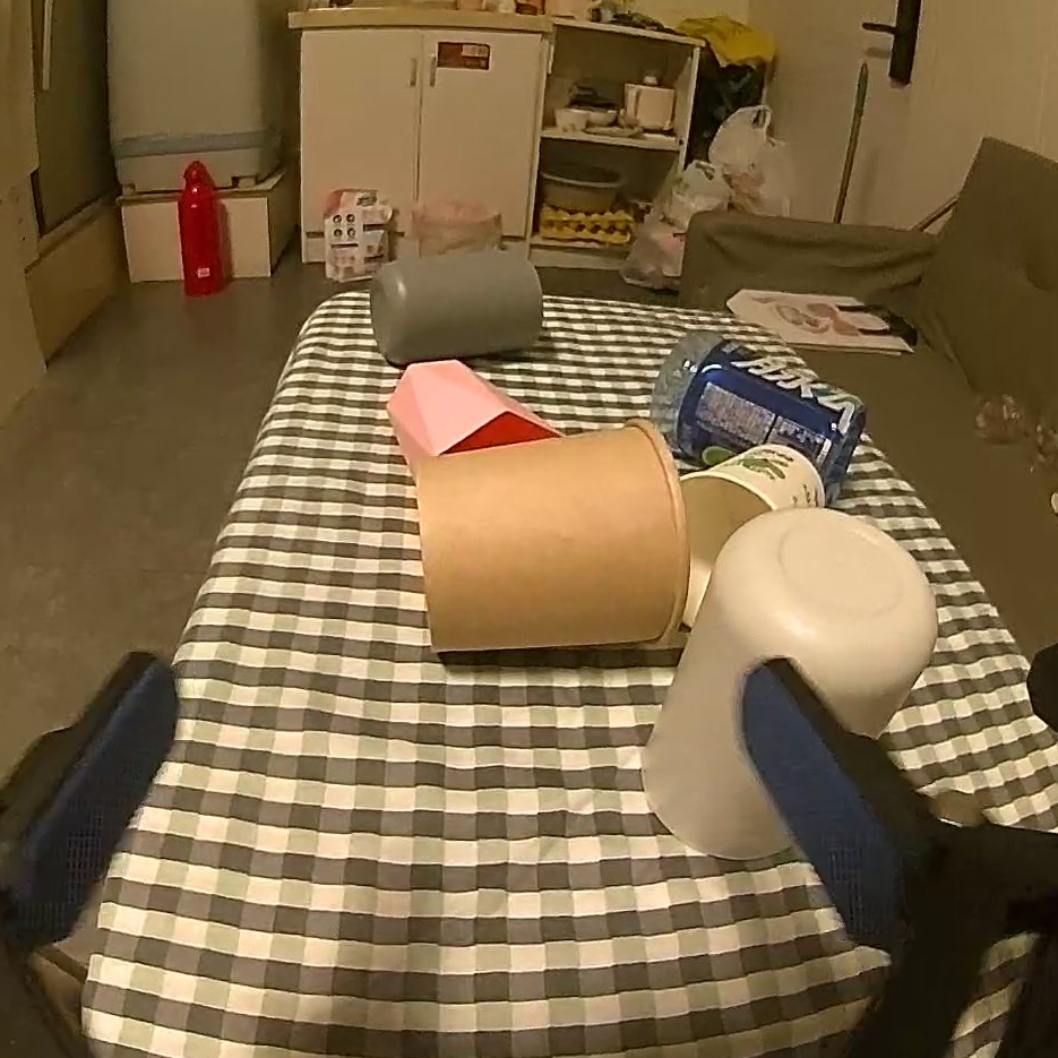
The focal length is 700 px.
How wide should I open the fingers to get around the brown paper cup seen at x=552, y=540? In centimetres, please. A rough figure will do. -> The brown paper cup seen at x=552, y=540: about 9 cm.
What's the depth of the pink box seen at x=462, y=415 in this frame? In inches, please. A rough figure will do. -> Somewhere near 12 in.
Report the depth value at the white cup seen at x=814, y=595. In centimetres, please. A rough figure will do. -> I'd estimate 15 cm.
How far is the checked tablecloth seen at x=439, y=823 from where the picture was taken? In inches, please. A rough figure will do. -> Approximately 8 in.
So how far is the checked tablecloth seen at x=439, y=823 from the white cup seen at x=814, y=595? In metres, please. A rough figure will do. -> About 0.13 m.
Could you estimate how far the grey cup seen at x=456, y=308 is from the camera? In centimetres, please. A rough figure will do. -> Roughly 43 cm from the viewpoint.
